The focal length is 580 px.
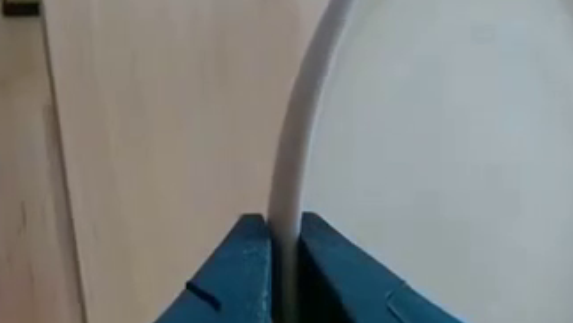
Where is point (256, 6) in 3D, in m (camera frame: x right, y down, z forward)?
(-0.018, -0.091, 0.333)

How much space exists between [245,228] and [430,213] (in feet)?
0.224

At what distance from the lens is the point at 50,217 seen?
1.273 feet

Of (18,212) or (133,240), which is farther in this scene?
(18,212)

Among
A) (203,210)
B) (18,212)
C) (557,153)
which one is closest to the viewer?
(557,153)

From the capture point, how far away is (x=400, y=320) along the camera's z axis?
68 millimetres

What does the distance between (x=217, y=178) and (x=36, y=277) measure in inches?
6.72

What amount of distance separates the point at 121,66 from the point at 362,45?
0.592 ft

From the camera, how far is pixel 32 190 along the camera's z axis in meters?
0.385

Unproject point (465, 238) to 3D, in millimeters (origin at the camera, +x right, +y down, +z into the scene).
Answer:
(47, 20, 158)

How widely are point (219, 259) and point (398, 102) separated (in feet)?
0.245

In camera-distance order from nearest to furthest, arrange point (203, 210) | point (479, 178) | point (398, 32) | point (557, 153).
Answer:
point (398, 32)
point (479, 178)
point (557, 153)
point (203, 210)

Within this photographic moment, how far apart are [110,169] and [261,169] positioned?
82mm

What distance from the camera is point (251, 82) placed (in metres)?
0.319

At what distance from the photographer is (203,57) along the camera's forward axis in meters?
0.307

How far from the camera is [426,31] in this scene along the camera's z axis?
0.146 metres

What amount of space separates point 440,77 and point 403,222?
0.038 meters

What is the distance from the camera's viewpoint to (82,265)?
25.3 centimetres

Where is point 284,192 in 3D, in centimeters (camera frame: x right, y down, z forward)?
(-0.1, 0.5, 9.9)

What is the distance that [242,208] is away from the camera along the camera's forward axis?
0.299 meters

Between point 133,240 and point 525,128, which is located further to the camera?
point 133,240

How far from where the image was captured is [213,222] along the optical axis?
0.949 feet

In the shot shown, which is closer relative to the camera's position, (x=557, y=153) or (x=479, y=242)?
(x=479, y=242)
